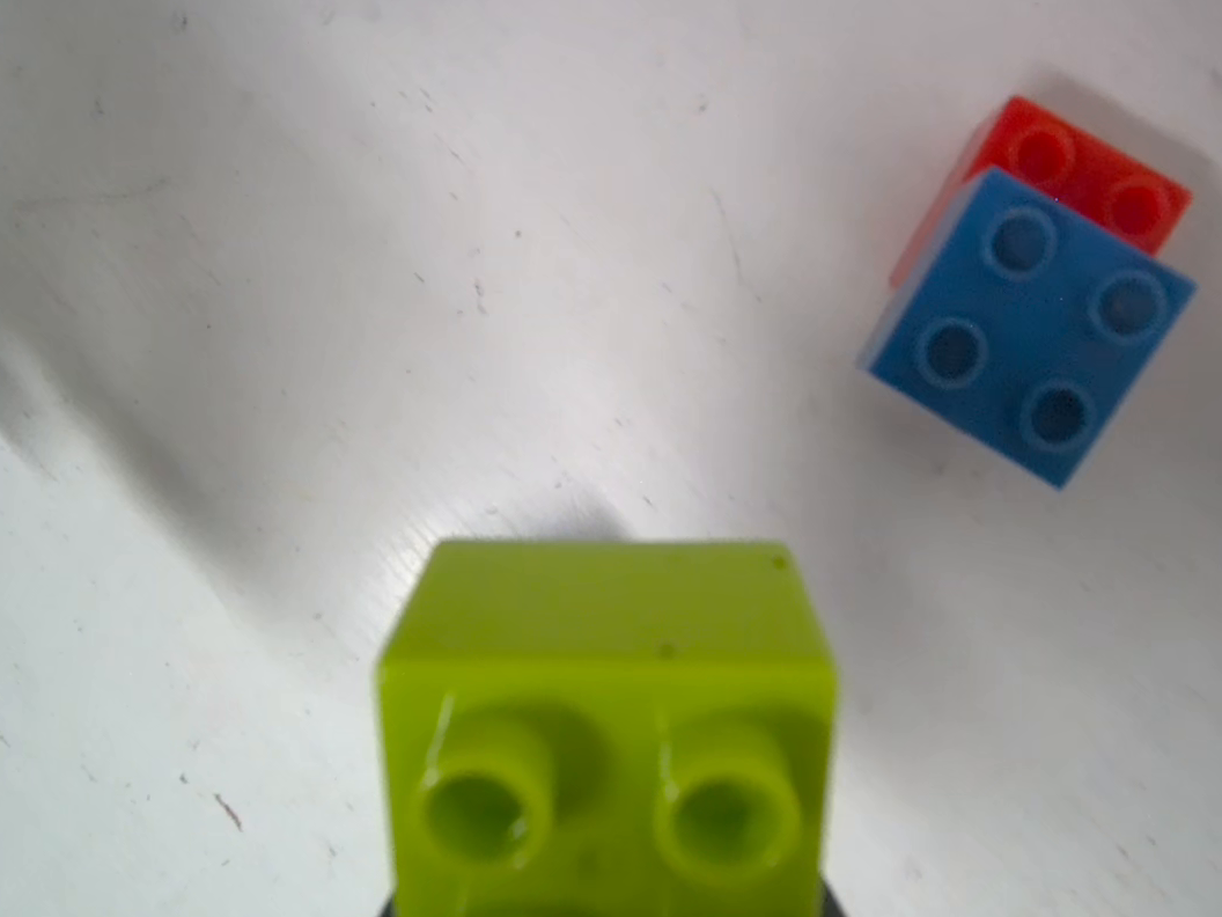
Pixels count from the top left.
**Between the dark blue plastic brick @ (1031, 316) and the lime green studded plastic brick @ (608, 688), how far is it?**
8.6cm

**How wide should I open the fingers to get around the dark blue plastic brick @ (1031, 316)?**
3.3cm

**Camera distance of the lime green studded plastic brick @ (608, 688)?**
6.1cm

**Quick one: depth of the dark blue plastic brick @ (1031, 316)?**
11.1cm

